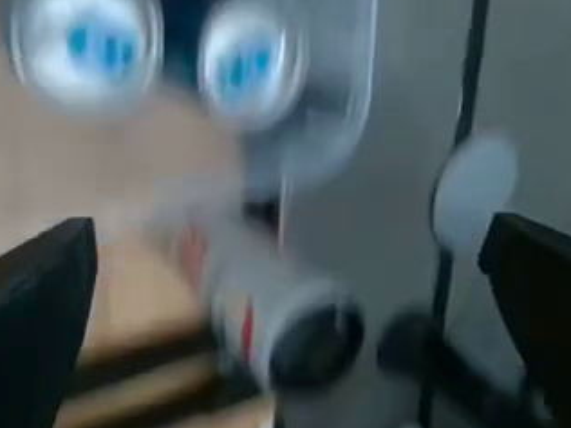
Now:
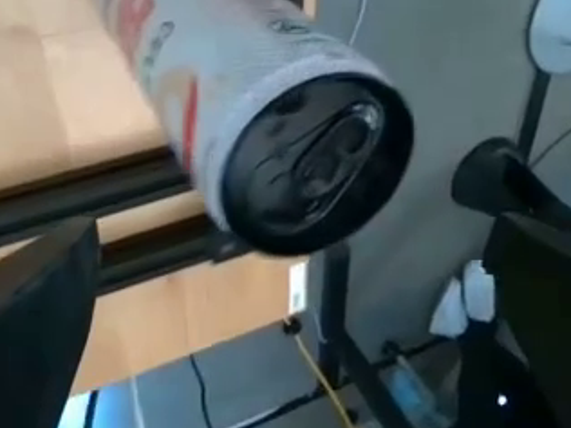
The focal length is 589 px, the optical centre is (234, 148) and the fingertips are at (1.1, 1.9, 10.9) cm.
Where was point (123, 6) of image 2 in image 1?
[183, 249]
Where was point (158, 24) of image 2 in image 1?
[215, 263]
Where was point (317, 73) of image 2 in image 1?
[316, 301]
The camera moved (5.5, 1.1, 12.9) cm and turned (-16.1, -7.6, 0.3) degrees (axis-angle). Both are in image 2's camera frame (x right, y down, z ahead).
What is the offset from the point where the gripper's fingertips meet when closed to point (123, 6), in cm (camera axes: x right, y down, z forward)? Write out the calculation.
Match in image 1: (183, 249)
Lens distortion: small
Corrected for the turn = (183, 249) rotated by (16.1, 7.6, -0.3) degrees = (262, 82)
Shift in x = 262 - 123 = 139 px
Pixels from centre = 262 - 234 = 28 px
Depth = (focal length · move right - pixels from centre · move ahead) / shift = (589 · 5.5 - 28 · 12.9) / 139 = (3239.5 - 361.2) / 139 = 2878.3 / 139 = 20.7 cm
Right of the camera = (x - centre x) · depth / focal length = (123 - 234) · 20.7 / 589 = -3.9 cm
Down from the camera = (y - centre y) · depth / focal length = (6 - 148) · 20.7 / 589 = -5.0 cm
From the fingertips = (right, down, depth) - fingertips = (-3.9, -5.0, 20.7) - (1.1, 1.9, 10.9) = (-5.0, -6.9, 9.8) cm
If I closed now, would that point be between the fingertips? no
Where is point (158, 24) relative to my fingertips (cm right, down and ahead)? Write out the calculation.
Match in image 1: (215, 263)
Lens distortion: small
Corrected for the turn = (215, 263) rotated by (16.1, 7.6, -0.3) degrees = (294, 96)
Shift in x = 294 - 158 = 136 px
Pixels from centre = 294 - 234 = 60 px
Depth = (focal length · move right - pixels from centre · move ahead) / shift = (589 · 5.5 - 60 · 12.9) / 136 = (3239.5 - 774) / 136 = 2465.5 / 136 = 18.1 cm
Right of the camera = (x - centre x) · depth / focal length = (158 - 234) · 18.1 / 589 = -2.3 cm
Down from the camera = (y - centre y) · depth / focal length = (24 - 148) · 18.1 / 589 = -3.8 cm
From the fingertips = (right, down, depth) - fingertips = (-2.3, -3.8, 18.1) - (1.1, 1.9, 10.9) = (-3.4, -5.7, 7.2) cm
If I closed now, would that point be between the fingertips? no
